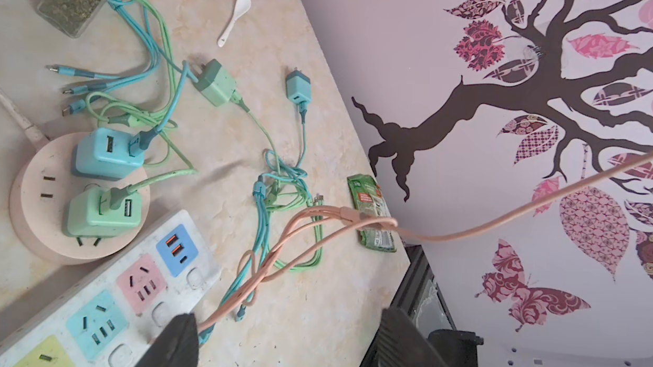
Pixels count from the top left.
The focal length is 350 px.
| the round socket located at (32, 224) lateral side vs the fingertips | left |
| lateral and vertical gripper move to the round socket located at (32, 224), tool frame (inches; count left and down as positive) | 7.2, 3.3 |
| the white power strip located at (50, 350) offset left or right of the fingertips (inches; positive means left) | 6.2 |
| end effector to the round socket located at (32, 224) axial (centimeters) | 14.1 |
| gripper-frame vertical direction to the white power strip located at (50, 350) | down |
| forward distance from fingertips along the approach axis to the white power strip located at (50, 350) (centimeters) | 9.2 |
